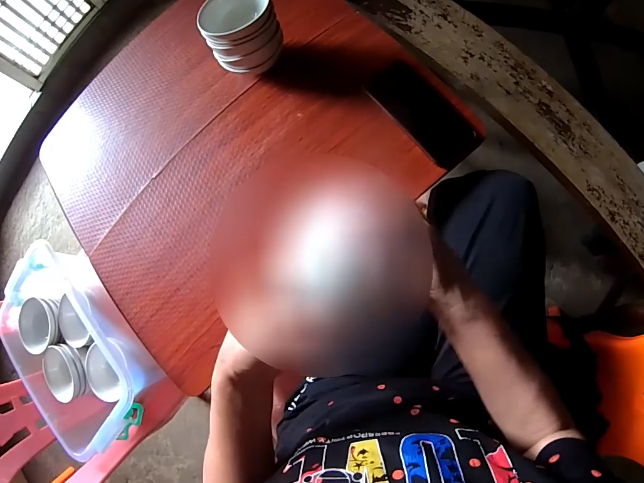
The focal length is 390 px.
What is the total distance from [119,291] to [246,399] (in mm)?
345

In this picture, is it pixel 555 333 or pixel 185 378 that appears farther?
pixel 555 333

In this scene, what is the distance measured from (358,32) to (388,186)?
0.257 metres

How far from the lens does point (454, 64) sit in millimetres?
546

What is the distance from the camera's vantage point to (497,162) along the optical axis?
3.393 feet

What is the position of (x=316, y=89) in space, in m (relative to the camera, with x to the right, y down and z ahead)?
(-0.013, -0.223, 0.534)

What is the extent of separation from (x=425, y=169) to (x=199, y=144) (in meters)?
0.331

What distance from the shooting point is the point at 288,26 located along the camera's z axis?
566 mm

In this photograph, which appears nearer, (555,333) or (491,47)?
(491,47)

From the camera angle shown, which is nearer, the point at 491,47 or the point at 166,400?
the point at 491,47

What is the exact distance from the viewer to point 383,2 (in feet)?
1.872

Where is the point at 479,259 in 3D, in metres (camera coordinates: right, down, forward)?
(0.197, 0.020, 0.457)

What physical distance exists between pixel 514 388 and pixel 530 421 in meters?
0.044

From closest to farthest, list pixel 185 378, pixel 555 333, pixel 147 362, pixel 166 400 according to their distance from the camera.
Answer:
1. pixel 185 378
2. pixel 147 362
3. pixel 166 400
4. pixel 555 333

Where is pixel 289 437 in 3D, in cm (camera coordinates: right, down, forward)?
(-4.6, 24.2, 43.7)

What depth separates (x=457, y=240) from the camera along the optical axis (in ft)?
1.587

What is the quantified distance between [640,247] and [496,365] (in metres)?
0.408

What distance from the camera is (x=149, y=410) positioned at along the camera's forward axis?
0.629m

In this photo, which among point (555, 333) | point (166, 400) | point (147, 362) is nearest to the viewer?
point (147, 362)

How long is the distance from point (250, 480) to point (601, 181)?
2.116 ft

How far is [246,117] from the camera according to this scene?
1.793ft

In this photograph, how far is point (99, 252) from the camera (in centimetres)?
56.2

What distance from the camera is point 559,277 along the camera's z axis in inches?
38.23
